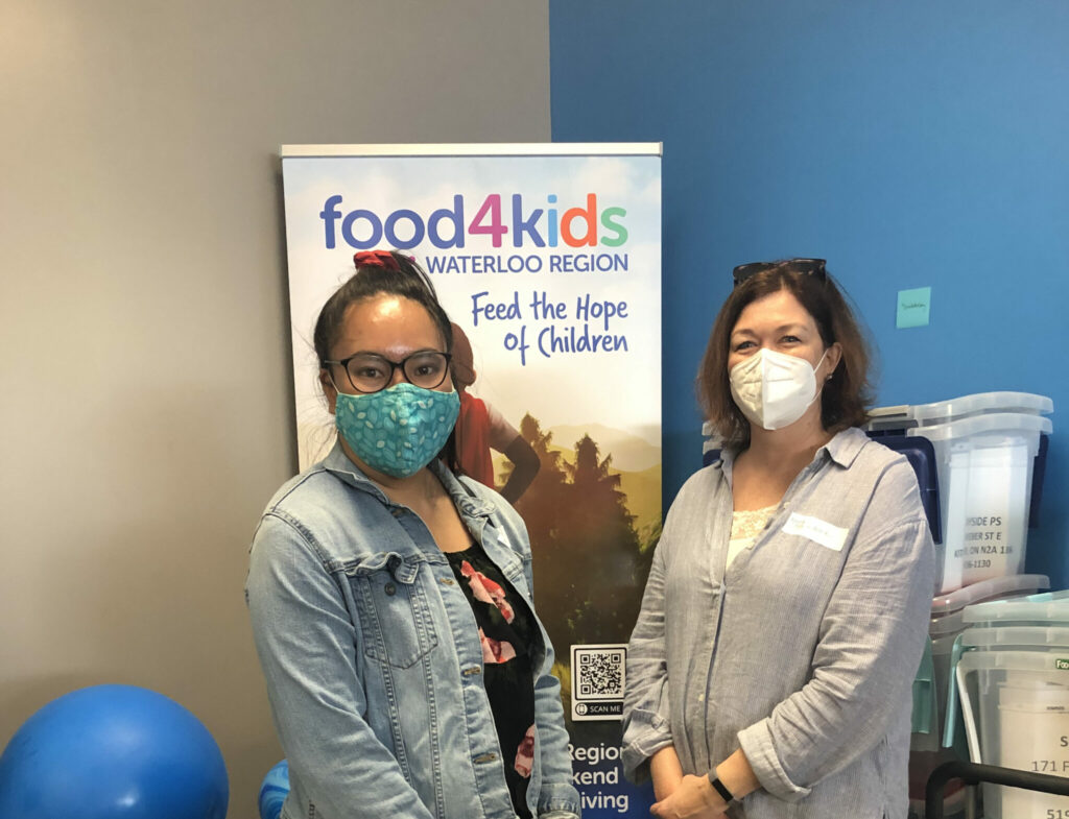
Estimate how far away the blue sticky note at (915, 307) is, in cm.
224.0
